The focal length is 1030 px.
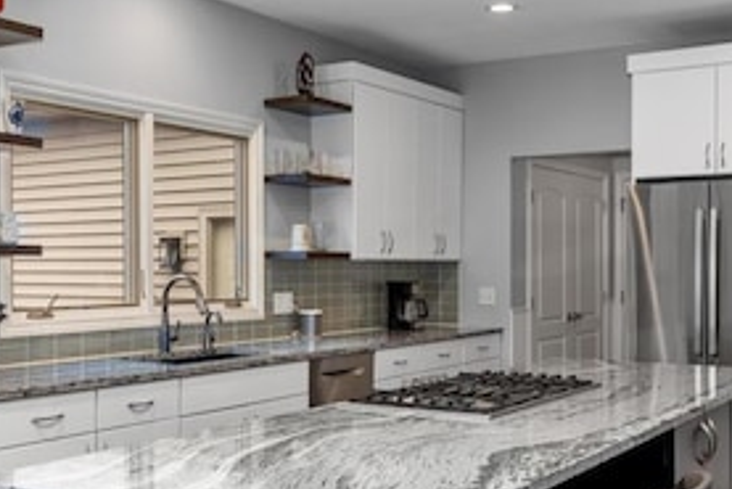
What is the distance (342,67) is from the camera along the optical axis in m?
5.85

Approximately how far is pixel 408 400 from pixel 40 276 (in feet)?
7.36

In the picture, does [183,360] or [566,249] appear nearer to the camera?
[183,360]

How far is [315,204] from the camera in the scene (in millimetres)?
5989

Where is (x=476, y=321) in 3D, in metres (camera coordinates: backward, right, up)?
(-6.86, 0.74, -0.51)

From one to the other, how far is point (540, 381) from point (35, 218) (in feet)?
8.56

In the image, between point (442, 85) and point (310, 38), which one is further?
point (442, 85)

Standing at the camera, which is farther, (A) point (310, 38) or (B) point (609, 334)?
(B) point (609, 334)

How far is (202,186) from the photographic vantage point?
5509mm

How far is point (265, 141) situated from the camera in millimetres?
5608

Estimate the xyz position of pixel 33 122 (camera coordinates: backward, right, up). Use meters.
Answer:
(-4.52, -1.46, 0.53)

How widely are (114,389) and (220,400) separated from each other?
0.60 metres

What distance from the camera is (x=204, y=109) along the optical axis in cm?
520

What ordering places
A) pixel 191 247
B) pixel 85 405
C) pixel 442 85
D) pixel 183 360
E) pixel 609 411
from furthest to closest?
pixel 442 85 → pixel 191 247 → pixel 183 360 → pixel 85 405 → pixel 609 411

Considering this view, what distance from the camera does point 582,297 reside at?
7.44 meters

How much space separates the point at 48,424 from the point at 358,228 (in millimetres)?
2599

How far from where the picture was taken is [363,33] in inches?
240

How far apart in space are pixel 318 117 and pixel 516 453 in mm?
3818

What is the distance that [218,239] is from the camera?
5.54 meters

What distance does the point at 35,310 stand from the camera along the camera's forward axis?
4408mm

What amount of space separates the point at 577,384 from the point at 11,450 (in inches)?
76.7

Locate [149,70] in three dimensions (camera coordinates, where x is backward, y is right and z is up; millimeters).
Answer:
(-4874, -1020, 820)

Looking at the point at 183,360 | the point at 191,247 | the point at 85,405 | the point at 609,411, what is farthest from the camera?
the point at 191,247
